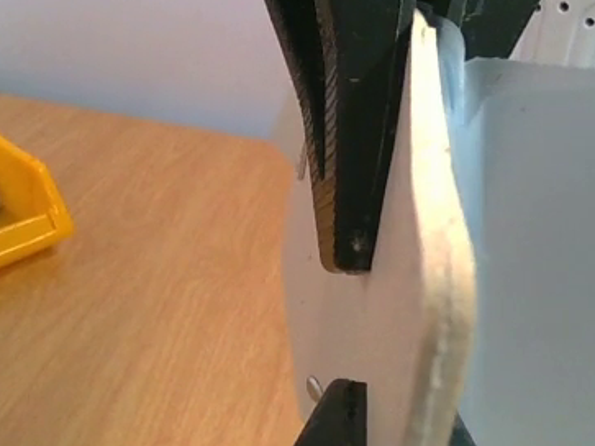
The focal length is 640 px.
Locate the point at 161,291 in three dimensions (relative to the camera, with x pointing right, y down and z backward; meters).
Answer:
(-0.119, 0.059, -0.593)

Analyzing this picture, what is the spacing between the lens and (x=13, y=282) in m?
0.59

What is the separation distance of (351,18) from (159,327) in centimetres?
49.8

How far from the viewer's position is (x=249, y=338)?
550mm

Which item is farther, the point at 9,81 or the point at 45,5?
the point at 9,81

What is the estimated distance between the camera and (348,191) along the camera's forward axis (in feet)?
0.31

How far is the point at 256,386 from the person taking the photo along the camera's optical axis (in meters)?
0.51

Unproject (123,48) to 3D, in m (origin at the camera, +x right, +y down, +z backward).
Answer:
(-0.220, -0.224, -0.842)

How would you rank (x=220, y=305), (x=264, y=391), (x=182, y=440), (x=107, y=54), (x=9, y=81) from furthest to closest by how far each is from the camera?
(x=9, y=81) > (x=107, y=54) > (x=220, y=305) > (x=264, y=391) > (x=182, y=440)

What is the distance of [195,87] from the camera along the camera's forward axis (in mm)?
845

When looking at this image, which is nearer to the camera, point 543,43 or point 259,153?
point 543,43

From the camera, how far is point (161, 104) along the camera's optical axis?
870 millimetres

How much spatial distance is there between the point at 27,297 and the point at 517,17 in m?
0.56

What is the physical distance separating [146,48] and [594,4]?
1.984ft

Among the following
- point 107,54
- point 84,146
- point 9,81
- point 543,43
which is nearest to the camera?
point 543,43

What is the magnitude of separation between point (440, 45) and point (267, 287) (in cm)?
52.3

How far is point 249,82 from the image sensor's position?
2.703ft

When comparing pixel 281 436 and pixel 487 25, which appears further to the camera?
pixel 281 436

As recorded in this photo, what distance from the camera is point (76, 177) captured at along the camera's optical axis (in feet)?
2.40

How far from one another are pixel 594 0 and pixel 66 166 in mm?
588

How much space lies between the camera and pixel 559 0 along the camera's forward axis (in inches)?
14.80

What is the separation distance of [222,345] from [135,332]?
7.2 cm

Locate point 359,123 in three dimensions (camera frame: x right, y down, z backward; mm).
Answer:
(9, -14, -91)
